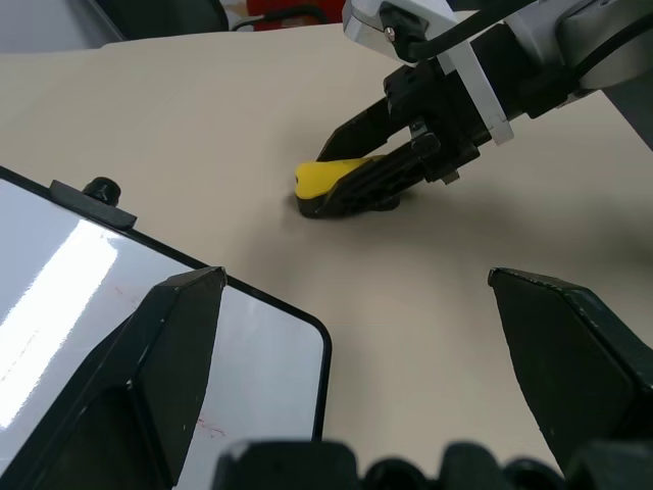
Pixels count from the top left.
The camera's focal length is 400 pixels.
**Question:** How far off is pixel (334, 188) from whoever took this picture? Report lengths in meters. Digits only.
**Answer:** 0.249

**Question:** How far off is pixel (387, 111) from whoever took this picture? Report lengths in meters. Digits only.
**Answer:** 0.247

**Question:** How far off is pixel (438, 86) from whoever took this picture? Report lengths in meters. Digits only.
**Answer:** 0.208

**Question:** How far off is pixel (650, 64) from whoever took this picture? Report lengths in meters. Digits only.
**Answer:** 0.181

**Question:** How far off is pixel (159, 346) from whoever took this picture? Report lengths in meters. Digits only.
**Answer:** 0.065

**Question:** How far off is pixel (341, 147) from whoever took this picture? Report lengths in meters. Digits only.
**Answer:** 0.266

